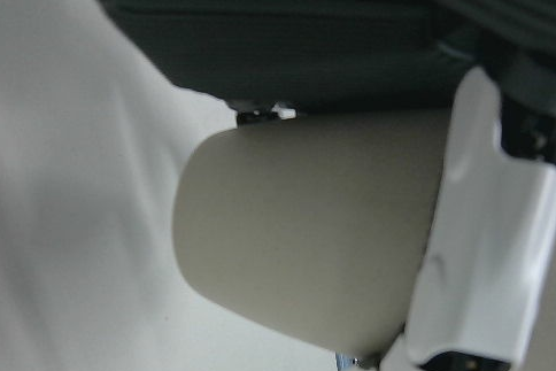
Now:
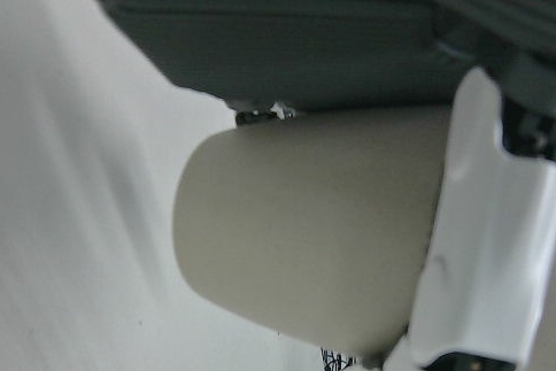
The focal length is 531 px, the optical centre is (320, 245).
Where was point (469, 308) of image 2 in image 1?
moved
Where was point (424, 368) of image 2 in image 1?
on the gripper
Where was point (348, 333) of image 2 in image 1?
moved
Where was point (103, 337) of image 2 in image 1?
out of view
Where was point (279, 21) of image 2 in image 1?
on the gripper
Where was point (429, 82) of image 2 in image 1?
on the gripper
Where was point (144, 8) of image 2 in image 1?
on the gripper
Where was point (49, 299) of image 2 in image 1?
out of view
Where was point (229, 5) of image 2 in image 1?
on the gripper
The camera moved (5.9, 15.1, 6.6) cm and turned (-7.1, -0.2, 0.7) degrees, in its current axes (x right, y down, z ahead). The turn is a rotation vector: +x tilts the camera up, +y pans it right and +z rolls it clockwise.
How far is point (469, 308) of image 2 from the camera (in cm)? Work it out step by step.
Match in image 1: it moved, so can't triangulate
Depth ≈ 7.8 cm
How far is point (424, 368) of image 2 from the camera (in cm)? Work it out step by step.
Match in image 1: it moves with the camera, so can't triangulate
Depth ≈ 8.6 cm
